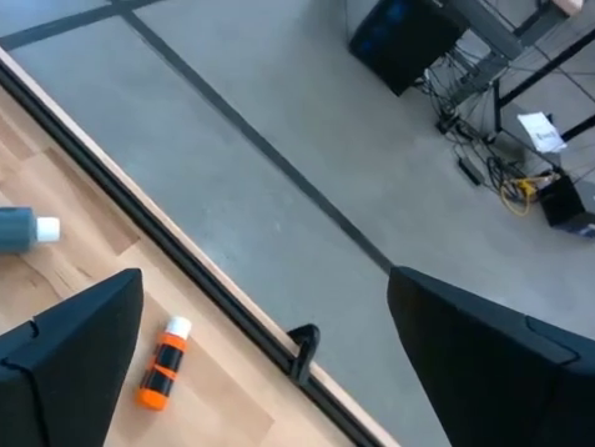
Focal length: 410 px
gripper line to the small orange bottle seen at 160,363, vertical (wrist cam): Down 24.5 cm
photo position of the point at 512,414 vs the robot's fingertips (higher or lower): Lower
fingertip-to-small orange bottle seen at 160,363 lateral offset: Left 9.4 cm
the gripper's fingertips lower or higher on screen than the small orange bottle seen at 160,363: Higher
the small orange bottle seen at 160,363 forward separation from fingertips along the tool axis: 25.8 cm
